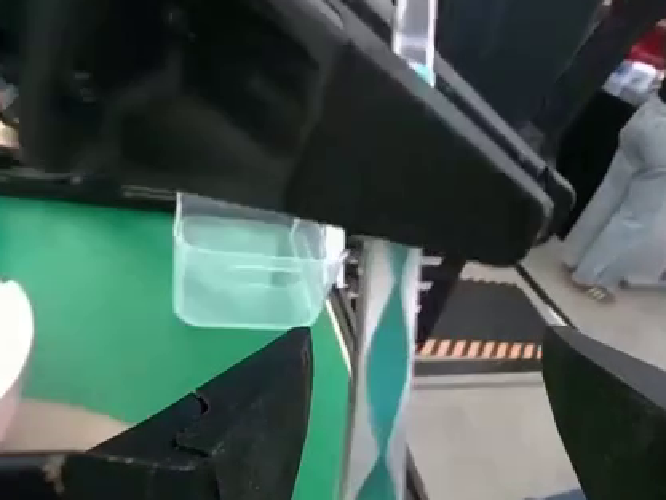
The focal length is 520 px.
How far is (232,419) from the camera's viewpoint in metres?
0.068

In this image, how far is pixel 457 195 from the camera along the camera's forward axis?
3.04 inches

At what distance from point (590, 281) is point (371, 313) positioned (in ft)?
9.750

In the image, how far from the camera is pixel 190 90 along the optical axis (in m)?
0.076

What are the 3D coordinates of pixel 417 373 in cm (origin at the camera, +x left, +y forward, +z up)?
(-29.7, 177.5, -42.8)

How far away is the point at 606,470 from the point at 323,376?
366 millimetres

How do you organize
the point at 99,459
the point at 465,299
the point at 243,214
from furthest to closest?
the point at 465,299, the point at 243,214, the point at 99,459

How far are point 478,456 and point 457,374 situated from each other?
0.342m

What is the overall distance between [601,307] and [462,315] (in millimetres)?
919

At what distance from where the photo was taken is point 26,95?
0.078 meters

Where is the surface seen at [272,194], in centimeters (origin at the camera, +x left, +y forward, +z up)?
(0.9, 7.8, 0.8)

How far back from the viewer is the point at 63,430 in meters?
0.335

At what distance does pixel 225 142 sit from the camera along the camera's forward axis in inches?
3.06

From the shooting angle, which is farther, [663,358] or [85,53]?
[663,358]

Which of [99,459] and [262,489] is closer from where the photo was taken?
[99,459]

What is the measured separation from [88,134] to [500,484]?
5.360 ft

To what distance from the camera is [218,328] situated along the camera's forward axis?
448 mm

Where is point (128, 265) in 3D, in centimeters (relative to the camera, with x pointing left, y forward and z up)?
(18.4, 48.9, -1.5)

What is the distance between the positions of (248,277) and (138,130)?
0.347m

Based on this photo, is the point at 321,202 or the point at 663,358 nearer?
the point at 321,202

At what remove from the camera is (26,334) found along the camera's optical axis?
0.896ft

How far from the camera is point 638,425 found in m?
0.069

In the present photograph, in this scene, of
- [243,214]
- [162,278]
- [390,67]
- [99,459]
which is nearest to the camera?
[99,459]
